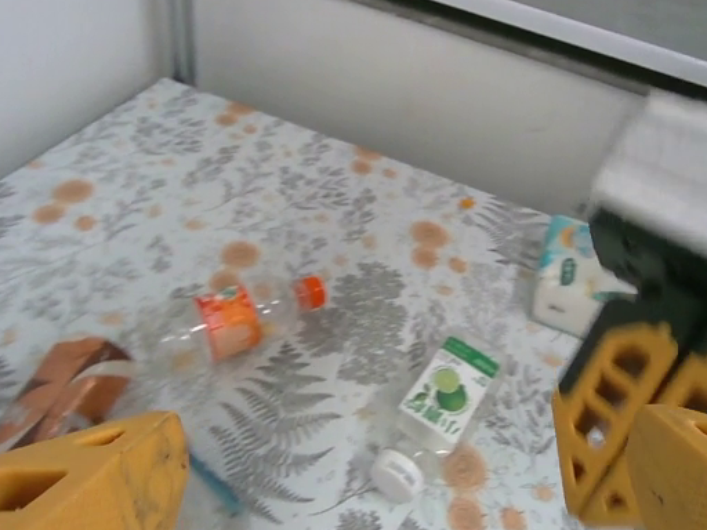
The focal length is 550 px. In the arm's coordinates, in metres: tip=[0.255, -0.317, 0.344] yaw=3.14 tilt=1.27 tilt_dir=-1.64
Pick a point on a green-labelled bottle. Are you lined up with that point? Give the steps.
Green-labelled bottle: at (437, 406)
Spot straight below the gripper: below the picture
Offset right in the picture ≈ 0.085 m
Offset up in the picture ≈ 0.182 m
Picture right, in the arm's axes = (cos(yaw), sin(yaw)) = (cos(3.14), sin(3.14)) = (-1.000, 0.002)
Picture up, in the arm's axes = (-sin(yaw), cos(yaw)) = (-0.002, -1.000)
Move = offset right × picture right + offset up × picture up = 0.085 × (-1.000, 0.002) + 0.182 × (-0.002, -1.000) = (-0.085, -0.182) m
Target = tip + move = (0.255, -0.317) + (-0.085, -0.182) = (0.170, -0.499) m
Length of the move = √((-0.085)² + (-0.182)²) = 0.201 m
Lined up (within 0.02 m)? 0.201 ≥ 0.02, so no
